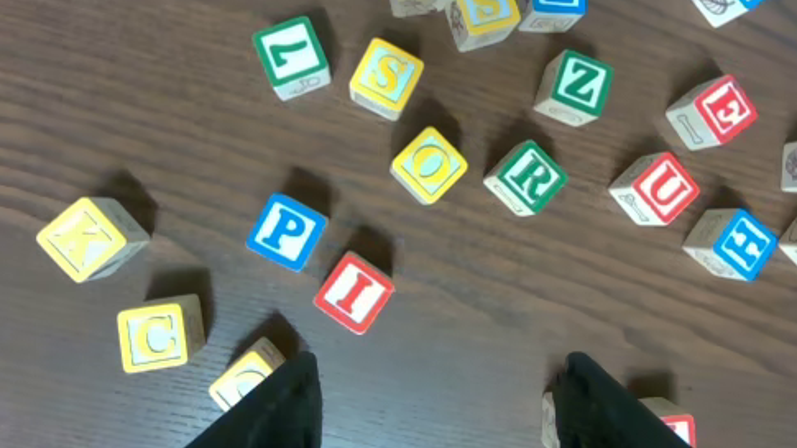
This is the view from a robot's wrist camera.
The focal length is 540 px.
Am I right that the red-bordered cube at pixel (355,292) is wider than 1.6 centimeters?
yes
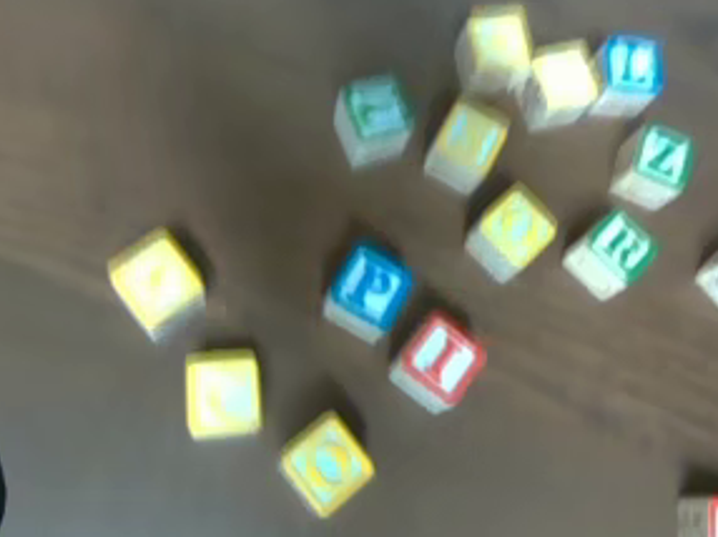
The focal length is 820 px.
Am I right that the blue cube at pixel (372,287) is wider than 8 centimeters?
no
